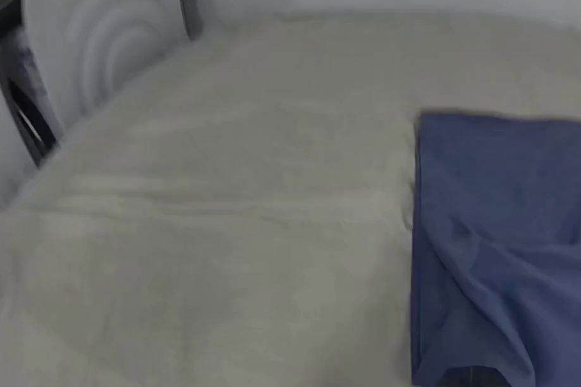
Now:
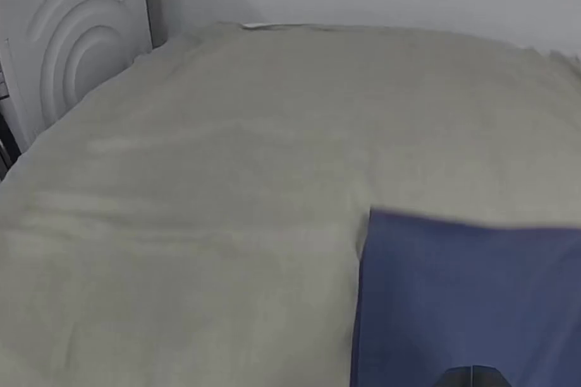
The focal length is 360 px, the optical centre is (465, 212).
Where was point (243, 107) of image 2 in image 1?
[283, 87]
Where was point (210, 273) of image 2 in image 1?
[253, 242]
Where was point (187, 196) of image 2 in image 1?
[229, 170]
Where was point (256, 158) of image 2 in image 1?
[300, 133]
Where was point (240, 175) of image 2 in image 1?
[283, 149]
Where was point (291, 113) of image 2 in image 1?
[332, 91]
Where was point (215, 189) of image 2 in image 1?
[258, 162]
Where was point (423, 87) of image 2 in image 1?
[465, 64]
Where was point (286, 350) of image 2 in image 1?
[332, 317]
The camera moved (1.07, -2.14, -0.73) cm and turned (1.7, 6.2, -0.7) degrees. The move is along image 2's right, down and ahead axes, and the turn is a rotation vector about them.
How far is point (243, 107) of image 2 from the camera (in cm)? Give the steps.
Match in image 1: (283, 87)
Lens distortion: too large to triangulate
Depth: about 46.2 cm
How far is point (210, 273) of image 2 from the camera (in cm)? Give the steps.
Match in image 1: (253, 242)
Lens distortion: too large to triangulate
Depth: about 26.1 cm
